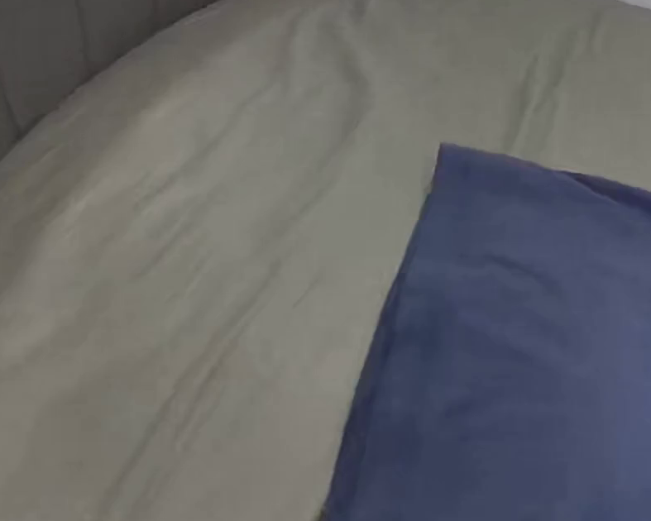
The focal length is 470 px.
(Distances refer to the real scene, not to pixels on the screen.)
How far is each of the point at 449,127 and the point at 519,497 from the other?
27.9 cm

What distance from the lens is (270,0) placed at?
2.391 feet

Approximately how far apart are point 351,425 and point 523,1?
725 millimetres

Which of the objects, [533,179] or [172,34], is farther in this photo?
[172,34]

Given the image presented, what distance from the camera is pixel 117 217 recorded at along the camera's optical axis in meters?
0.34

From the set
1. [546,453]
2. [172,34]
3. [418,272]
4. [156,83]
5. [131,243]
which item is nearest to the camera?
[546,453]

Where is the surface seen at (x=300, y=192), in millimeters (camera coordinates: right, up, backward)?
(-17, 44, -313)

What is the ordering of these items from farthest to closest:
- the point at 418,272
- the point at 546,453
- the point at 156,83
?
the point at 156,83 > the point at 418,272 > the point at 546,453

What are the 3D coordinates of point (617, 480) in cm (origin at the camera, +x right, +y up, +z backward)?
(11.7, -8.9, -15.1)

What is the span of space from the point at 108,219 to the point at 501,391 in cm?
29.3

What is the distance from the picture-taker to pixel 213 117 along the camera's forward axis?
1.363 ft

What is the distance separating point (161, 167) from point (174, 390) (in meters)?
0.21

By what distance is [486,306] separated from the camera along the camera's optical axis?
0.23m

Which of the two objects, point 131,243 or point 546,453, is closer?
point 546,453

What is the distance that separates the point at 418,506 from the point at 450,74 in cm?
38.9

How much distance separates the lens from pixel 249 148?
364mm

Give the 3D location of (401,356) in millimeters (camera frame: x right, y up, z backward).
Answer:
(35, -44, -213)

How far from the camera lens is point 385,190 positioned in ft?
0.99

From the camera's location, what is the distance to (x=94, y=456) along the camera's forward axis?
207 millimetres

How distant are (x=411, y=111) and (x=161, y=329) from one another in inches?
9.90

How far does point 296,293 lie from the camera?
0.825 ft

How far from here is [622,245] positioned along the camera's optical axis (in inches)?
9.60

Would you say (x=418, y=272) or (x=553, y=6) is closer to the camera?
(x=418, y=272)
